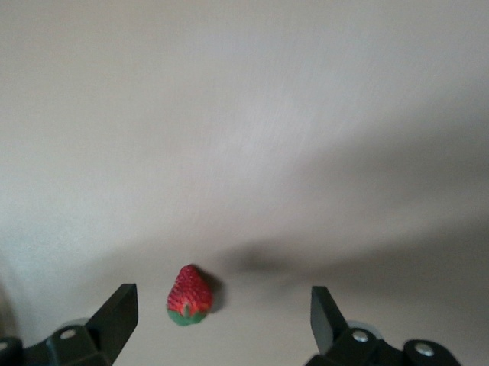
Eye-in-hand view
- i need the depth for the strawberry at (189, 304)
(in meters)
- 0.21 meters
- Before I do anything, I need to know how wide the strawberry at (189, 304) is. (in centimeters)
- 3 centimeters
